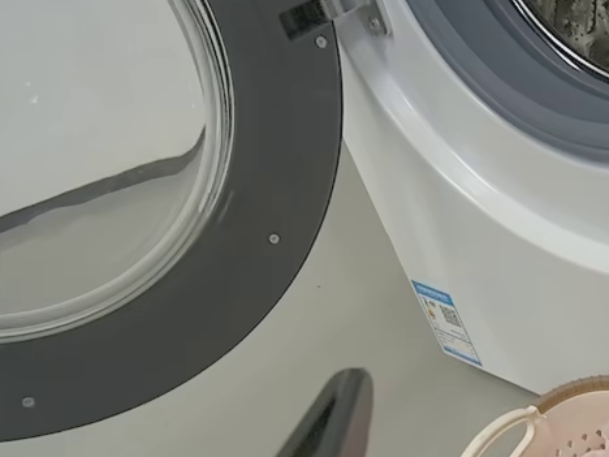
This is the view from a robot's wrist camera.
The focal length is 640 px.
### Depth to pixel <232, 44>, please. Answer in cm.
48.9 cm.

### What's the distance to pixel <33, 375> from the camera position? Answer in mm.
492 mm.

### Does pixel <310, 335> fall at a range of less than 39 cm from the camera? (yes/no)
No.

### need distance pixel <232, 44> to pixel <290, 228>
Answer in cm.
14.1 cm.

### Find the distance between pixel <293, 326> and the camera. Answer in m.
0.962 m.

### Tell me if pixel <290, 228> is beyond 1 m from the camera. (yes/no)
No.

